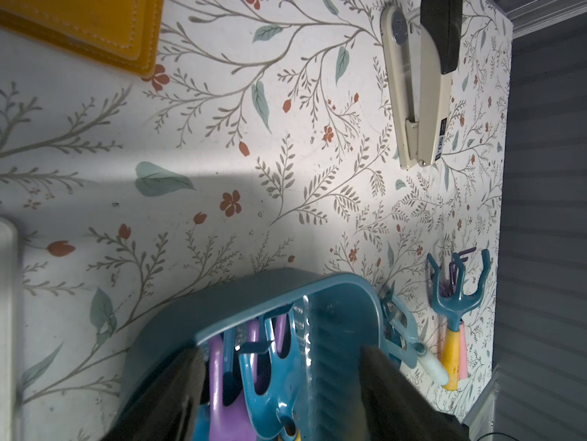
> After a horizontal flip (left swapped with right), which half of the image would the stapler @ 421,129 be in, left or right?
left
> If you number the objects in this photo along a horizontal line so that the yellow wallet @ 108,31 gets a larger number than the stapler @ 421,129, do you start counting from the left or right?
right
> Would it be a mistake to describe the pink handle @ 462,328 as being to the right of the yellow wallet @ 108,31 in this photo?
no
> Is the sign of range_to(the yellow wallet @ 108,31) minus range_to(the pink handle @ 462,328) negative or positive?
negative
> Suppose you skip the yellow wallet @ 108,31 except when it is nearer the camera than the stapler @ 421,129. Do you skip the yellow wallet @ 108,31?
no
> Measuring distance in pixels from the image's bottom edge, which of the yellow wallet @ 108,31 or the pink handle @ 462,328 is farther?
the yellow wallet
